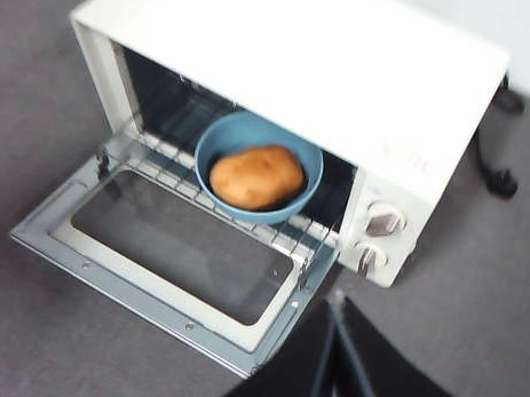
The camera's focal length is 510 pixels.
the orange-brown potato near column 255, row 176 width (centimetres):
6
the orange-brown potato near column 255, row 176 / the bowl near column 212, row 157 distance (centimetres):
6
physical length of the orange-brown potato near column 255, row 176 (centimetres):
9
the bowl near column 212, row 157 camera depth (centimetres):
51
